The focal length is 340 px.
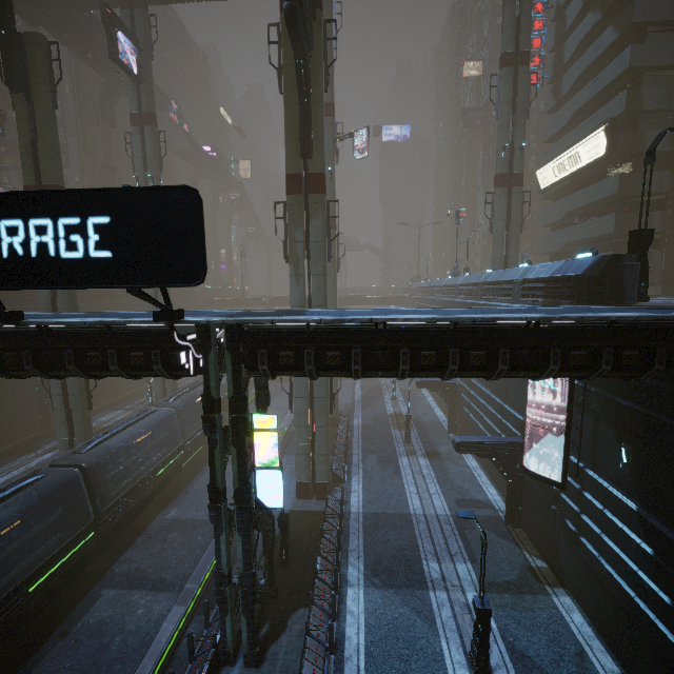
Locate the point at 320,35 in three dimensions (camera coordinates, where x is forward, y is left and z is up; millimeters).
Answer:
(17500, 848, 15668)

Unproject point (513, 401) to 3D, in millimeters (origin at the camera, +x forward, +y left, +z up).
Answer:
(19438, -10174, -3736)

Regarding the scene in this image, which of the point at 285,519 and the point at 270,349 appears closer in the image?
the point at 270,349

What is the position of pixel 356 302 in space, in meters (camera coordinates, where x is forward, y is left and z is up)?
(64.19, -3.71, 6.52)

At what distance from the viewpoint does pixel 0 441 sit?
94.9 feet

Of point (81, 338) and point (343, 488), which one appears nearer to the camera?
point (81, 338)

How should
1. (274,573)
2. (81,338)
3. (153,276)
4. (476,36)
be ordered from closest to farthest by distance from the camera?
1. (153,276)
2. (81,338)
3. (274,573)
4. (476,36)

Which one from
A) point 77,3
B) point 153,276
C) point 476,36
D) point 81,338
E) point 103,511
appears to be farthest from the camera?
point 476,36

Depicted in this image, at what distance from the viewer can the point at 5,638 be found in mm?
12320

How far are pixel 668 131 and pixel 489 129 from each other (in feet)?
165

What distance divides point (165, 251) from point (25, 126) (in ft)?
70.2

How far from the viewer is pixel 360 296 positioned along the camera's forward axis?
209 ft

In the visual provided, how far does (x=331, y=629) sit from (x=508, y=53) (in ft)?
125

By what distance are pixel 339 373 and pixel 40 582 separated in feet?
50.3

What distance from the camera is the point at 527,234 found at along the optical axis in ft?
178

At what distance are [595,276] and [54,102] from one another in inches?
1152

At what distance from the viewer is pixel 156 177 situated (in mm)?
29516

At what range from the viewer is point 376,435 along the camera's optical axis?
30156 mm

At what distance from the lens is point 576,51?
104 ft

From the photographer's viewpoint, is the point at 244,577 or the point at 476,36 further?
the point at 476,36

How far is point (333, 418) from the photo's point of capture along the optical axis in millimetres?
31328

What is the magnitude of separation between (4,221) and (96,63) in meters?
50.2

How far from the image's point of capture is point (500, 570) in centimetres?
1549
